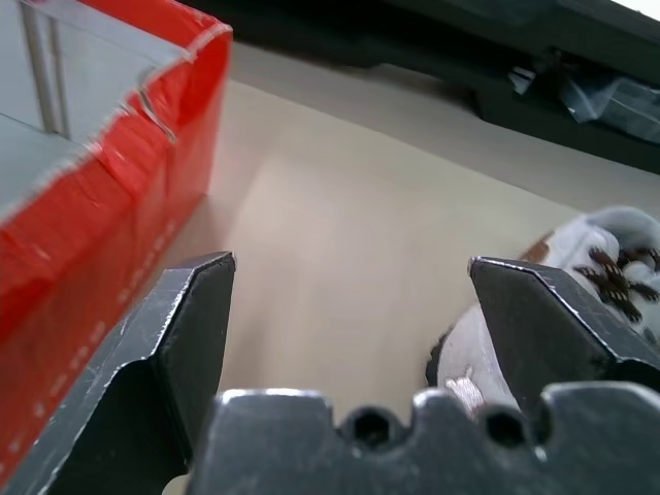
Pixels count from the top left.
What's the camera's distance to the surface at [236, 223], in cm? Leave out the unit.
18.5

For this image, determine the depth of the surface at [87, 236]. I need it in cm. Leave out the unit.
8.9

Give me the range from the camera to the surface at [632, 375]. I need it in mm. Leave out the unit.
59

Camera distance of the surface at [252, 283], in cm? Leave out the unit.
16.7

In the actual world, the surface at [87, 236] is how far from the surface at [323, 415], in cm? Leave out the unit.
6.8

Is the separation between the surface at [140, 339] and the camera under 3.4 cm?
No

